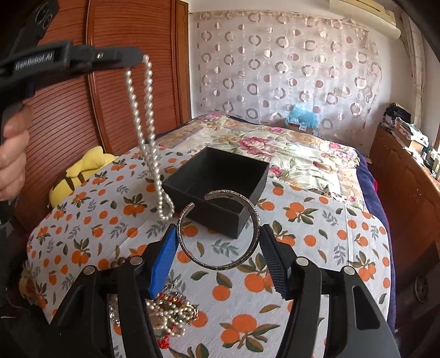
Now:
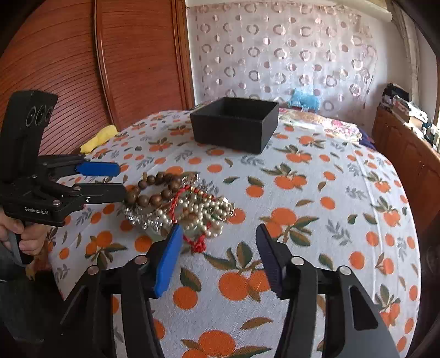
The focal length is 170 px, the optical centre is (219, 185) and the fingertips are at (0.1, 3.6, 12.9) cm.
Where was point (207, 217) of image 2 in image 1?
[171, 321]
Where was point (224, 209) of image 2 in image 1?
[188, 313]
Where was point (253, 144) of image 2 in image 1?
[229, 231]
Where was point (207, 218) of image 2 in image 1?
[171, 321]
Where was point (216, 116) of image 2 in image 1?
[190, 195]
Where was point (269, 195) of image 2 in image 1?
[235, 299]
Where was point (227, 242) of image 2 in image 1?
[188, 342]
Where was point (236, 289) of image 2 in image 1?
out of view
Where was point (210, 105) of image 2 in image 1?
[190, 162]
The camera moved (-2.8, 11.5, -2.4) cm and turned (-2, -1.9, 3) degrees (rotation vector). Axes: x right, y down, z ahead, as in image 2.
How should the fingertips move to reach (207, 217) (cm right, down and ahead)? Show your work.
Match in image 1: (171, 321)
Lens distortion: too large to triangulate
Depth: about 16.8 cm
Right of the camera = (x - centre x) * depth / focal length = (207 - 219) * 16.8 / 170 = -1.2 cm
Down from the camera = (y - centre y) * depth / focal length = (217 - 185) * 16.8 / 170 = 3.2 cm
From the fingertips = (right, down, depth) - fingertips = (-1.2, 3.2, 16.8) - (0.1, 3.6, 12.9) = (-1.3, -0.4, 3.9) cm
Would the fingertips close on that exact spot? no
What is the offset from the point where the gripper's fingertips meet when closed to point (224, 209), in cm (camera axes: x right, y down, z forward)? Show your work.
Match in image 1: (188, 313)
Lens distortion: too large to triangulate
Depth: about 17.7 cm
Right of the camera = (x - centre x) * depth / focal length = (224 - 219) * 17.7 / 170 = 0.5 cm
Down from the camera = (y - centre y) * depth / focal length = (209 - 185) * 17.7 / 170 = 2.5 cm
From the fingertips = (right, down, depth) - fingertips = (0.5, 2.5, 17.7) - (0.1, 3.6, 12.9) = (0.4, -1.1, 4.8) cm
Would the fingertips close on that exact spot? no
